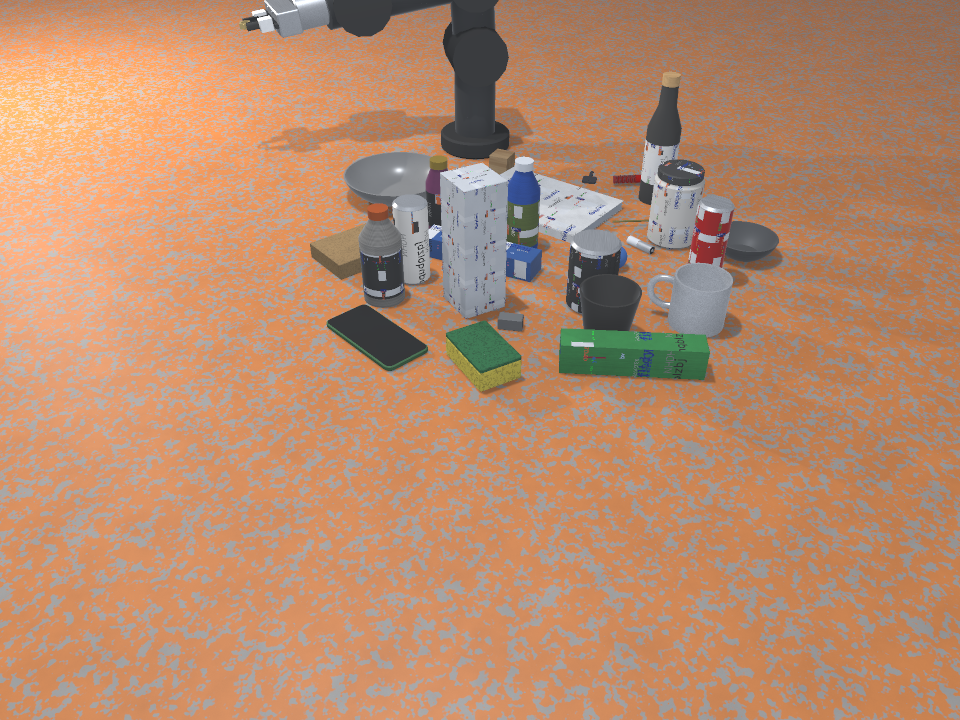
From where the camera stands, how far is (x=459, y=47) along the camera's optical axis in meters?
1.559

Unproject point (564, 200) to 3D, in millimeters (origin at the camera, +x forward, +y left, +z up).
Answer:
(1507, -154, 291)

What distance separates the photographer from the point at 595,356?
3.618 feet

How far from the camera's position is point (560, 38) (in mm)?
2366

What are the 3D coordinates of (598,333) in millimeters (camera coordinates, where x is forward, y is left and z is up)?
(1118, -160, 36)

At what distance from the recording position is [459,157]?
1697mm

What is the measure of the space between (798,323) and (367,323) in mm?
634

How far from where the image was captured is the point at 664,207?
135.3 cm

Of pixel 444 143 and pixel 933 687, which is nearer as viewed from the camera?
pixel 933 687

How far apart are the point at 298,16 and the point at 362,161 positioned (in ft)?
0.907

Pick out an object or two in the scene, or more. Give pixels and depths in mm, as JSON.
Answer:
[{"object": "phone", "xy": [377, 337], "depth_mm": 1177}, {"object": "bowl", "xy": [388, 176], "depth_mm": 1599}]

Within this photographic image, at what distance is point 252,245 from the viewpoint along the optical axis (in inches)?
55.32

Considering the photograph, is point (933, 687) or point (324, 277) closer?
point (933, 687)

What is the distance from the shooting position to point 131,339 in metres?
1.186

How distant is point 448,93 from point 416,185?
525 millimetres

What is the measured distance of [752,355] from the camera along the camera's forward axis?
3.798 ft

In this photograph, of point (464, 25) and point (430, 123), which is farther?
point (430, 123)

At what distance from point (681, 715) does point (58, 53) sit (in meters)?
2.318
